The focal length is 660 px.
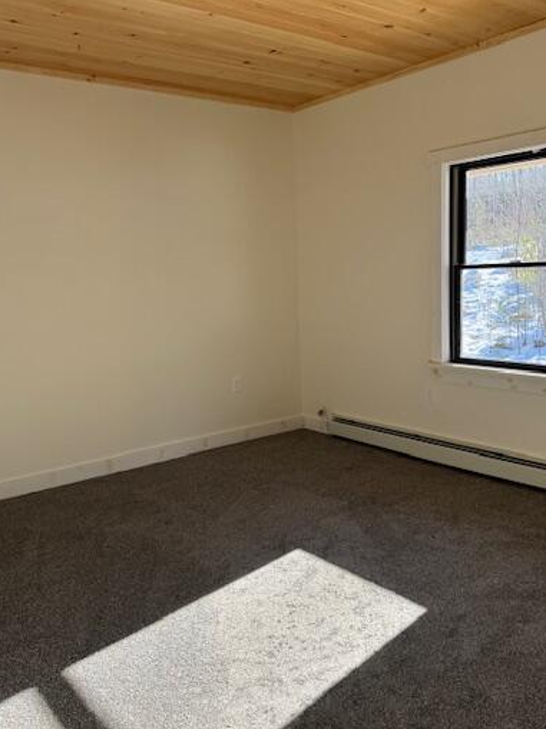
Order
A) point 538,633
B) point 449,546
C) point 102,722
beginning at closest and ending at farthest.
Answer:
point 102,722, point 538,633, point 449,546

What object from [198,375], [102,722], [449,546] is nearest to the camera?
[102,722]

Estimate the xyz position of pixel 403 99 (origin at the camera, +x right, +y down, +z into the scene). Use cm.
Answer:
(89, -181, 449)

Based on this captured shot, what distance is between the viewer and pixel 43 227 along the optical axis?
4.15 m

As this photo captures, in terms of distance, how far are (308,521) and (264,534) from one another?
29cm

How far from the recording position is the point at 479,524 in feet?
11.7

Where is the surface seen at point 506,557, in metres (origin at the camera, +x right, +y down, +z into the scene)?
(1.09, 0.90, 3.16)

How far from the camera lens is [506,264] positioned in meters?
4.15

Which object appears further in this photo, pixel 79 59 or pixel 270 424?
pixel 270 424

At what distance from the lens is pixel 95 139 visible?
4299mm

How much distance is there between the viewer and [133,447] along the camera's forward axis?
4.72 meters

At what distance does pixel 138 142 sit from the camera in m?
4.50

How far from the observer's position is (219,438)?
516 cm

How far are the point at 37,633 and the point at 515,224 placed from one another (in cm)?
341

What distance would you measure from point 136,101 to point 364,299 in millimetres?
2166

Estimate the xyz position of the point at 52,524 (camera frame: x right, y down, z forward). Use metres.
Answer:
(-1.24, 0.90, 3.68)

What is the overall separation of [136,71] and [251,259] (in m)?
1.64

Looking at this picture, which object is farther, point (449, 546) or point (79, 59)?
point (79, 59)

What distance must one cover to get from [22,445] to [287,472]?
1.75 meters

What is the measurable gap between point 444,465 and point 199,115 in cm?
305

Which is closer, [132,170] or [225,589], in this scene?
[225,589]

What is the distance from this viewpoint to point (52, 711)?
214 centimetres

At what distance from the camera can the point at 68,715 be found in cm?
212
